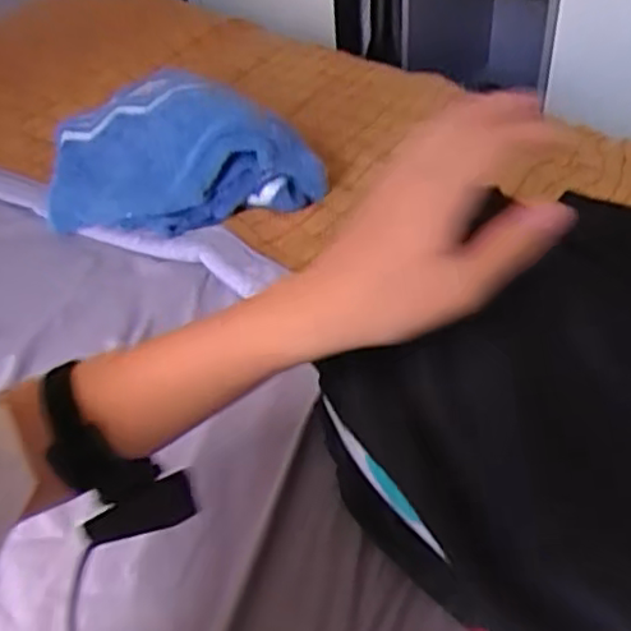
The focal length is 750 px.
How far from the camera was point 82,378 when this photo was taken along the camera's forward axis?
44.5 centimetres

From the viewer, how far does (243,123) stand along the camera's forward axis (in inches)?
36.54

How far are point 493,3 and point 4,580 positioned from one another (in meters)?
1.632

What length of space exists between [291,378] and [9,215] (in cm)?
54.3

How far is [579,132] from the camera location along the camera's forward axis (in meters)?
1.082

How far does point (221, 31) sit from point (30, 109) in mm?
401

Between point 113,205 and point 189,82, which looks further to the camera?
point 189,82

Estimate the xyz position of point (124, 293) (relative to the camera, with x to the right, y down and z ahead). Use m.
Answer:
(-0.226, -0.026, 0.888)

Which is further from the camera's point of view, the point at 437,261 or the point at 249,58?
the point at 249,58

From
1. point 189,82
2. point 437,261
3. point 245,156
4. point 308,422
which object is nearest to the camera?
point 437,261

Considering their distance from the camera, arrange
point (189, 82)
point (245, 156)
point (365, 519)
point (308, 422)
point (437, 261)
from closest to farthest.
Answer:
point (437, 261), point (365, 519), point (308, 422), point (245, 156), point (189, 82)

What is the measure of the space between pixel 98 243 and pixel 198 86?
0.256m

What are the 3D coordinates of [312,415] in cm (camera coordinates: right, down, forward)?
(-0.3, 9.7, 72.0)

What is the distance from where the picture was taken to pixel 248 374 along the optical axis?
1.348 ft

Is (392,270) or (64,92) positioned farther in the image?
(64,92)

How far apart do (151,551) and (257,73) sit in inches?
35.72

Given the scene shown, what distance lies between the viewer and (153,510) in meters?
0.449

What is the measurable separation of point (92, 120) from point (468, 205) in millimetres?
825

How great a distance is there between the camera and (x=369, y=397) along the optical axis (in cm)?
52.3

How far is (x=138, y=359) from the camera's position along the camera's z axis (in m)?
0.429

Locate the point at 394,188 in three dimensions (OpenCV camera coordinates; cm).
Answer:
(4.0, -6.4, 38.2)

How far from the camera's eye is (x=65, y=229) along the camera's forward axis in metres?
1.000

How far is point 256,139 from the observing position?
916 millimetres
